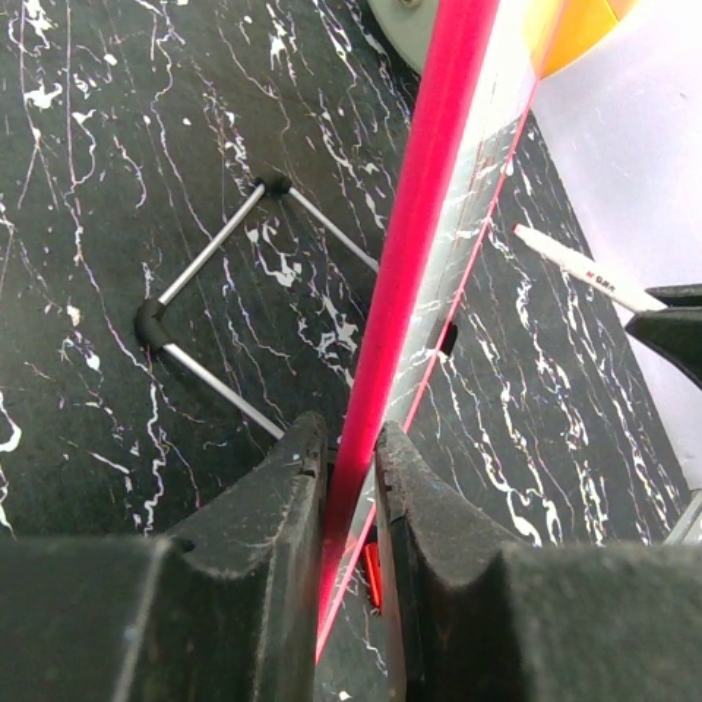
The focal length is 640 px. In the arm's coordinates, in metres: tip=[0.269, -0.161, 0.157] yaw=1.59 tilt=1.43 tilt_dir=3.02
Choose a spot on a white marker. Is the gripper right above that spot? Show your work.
White marker: at (569, 259)
Going straight down, the gripper lands at: (79, 531)
Error right in the image ~ 0.141 m
Error up in the image ~ 0.124 m
Image right, in the arm's axes = (cos(yaw), sin(yaw)) = (cos(1.59), sin(1.59)) = (-0.019, 1.000)
Image up, in the arm's axes = (-sin(yaw), cos(yaw)) = (-1.000, -0.019)
Move = error right * image right + error up * image up = 0.141 * (-0.019, 1.000) + 0.124 * (-1.000, -0.019) = (-0.127, 0.139) m
Target = tip + move = (0.269, -0.161) + (-0.127, 0.139) = (0.142, -0.022) m
Length of the move = sqrt((-0.127)**2 + 0.139**2) = 0.188 m
Lined up (within 0.02 m)? 0.188 >= 0.02, so no
